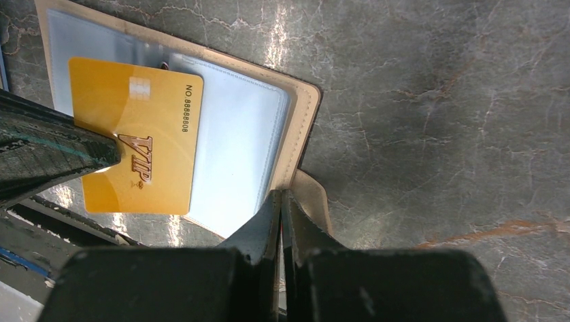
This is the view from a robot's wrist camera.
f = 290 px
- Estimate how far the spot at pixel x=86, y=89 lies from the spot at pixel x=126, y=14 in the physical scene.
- 1.8 in.
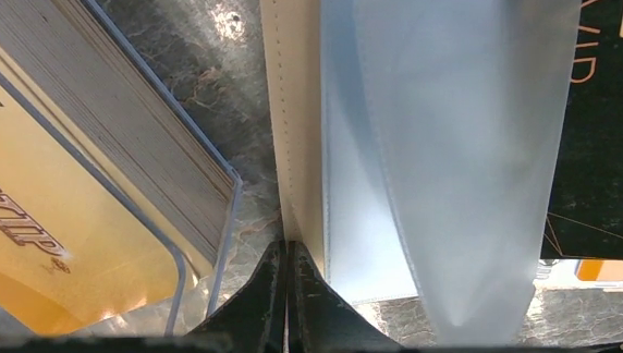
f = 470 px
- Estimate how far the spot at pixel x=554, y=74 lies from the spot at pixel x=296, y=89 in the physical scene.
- 2.3 in.
